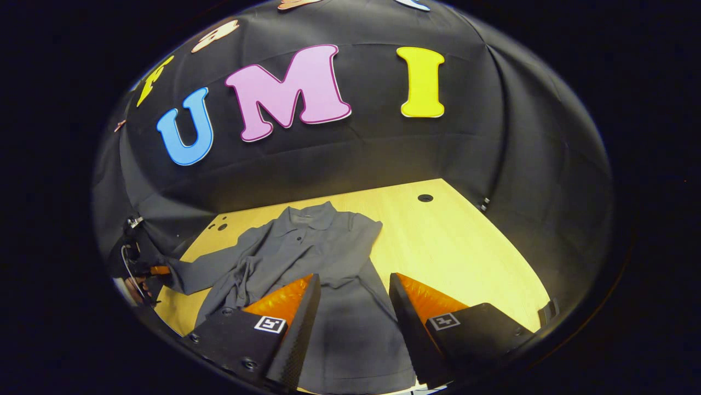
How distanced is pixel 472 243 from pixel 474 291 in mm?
158

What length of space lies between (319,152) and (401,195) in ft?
1.16

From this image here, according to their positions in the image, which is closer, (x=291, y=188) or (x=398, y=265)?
(x=398, y=265)

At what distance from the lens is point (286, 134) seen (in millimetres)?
505

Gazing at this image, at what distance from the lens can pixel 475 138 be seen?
55.7cm

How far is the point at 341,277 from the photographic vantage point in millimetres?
342

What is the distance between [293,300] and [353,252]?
0.30m

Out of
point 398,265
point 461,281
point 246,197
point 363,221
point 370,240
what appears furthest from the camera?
point 246,197

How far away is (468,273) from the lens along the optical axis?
0.29 meters

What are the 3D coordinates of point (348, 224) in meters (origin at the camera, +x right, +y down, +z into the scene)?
(-0.009, 0.078, 0.531)

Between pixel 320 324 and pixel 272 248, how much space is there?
1.022ft

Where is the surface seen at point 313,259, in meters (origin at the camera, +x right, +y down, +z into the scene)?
(-0.094, 0.164, 0.412)

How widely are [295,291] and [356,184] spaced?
0.61m

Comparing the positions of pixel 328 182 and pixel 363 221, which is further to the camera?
pixel 328 182

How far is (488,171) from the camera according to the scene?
61.7 centimetres

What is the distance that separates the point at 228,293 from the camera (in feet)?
0.99

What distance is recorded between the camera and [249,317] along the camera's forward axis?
62mm

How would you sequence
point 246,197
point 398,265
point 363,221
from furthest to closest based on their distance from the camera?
point 246,197 → point 363,221 → point 398,265

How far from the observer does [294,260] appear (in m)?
0.41

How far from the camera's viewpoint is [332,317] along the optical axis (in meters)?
0.26

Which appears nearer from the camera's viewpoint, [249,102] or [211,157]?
[249,102]

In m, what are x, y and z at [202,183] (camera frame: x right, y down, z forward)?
(-0.659, -0.093, 0.567)

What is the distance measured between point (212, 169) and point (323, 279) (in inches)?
24.72
